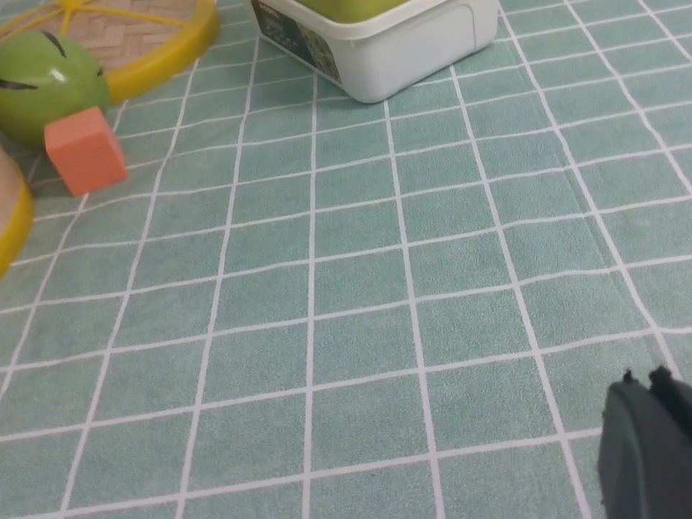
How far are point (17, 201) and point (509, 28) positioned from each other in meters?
0.343

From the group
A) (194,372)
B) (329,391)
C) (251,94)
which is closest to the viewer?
(329,391)

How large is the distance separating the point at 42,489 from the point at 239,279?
0.126 m

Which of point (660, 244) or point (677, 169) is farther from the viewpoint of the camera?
point (677, 169)

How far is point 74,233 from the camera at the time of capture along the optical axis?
0.396 meters

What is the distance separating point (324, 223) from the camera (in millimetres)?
356

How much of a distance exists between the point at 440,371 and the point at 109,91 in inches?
12.87

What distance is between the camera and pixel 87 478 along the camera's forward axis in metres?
0.272

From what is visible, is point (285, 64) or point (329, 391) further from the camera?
point (285, 64)

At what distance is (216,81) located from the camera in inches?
19.52

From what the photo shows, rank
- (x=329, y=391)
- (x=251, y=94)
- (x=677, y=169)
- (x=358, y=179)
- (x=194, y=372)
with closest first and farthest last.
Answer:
(x=329, y=391) < (x=194, y=372) < (x=677, y=169) < (x=358, y=179) < (x=251, y=94)

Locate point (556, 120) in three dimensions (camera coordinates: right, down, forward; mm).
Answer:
(123, -81, 379)

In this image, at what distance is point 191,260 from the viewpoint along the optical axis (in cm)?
35.6

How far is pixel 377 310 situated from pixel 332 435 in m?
0.066

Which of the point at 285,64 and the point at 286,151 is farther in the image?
the point at 285,64

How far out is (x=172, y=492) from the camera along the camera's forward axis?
25.8 cm

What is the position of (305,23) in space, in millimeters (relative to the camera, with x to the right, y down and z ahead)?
(-25, -148, 417)

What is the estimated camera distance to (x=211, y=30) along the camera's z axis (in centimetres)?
54.9

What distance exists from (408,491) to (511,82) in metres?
0.281

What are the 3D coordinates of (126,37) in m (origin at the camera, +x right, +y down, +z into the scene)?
(-0.166, -0.169, 0.514)

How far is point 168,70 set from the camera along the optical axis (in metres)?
0.515

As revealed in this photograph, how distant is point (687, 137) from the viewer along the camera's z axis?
344 mm

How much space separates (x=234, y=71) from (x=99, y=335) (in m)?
0.251
